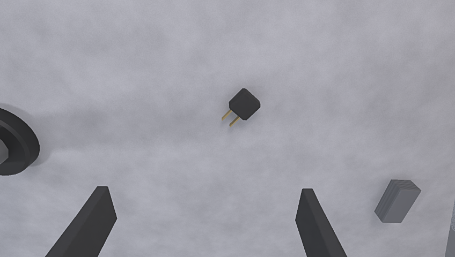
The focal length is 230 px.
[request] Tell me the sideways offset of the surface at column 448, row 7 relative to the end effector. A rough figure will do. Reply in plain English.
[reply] 0.23 m to the right to line up with the surface at column 448, row 7.
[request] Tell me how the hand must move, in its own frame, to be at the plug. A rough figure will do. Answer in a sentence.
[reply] Go 0.03 m to the right, 0.01 m up and 0.14 m forward.
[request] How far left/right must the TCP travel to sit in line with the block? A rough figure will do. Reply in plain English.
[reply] 0.25 m to the right to line up with the block.
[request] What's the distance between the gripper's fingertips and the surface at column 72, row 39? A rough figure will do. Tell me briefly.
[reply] Looks like 0.22 m.
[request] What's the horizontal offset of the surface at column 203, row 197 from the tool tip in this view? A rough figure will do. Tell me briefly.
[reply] Estimate: 0.02 m to the left.
